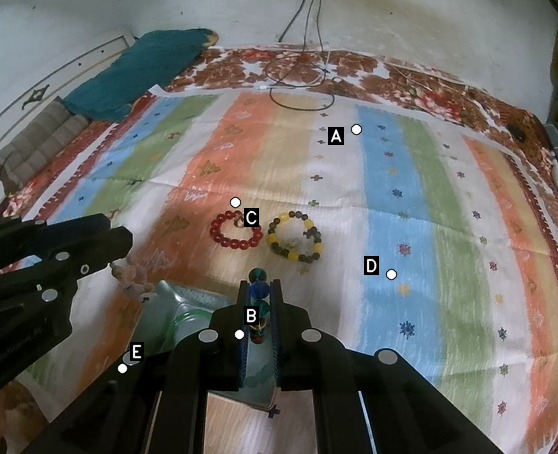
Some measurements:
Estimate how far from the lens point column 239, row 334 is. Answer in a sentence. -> The depth is 7.9cm.
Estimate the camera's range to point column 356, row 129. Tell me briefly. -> Maybe 50.5cm.
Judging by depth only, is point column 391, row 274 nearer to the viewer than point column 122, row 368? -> No
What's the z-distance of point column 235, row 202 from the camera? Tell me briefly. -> Close to 37.0cm.
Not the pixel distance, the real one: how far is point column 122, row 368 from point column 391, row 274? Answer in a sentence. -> I'd say 31.0cm.
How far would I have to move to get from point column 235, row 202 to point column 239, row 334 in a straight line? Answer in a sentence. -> I get 30.6cm.
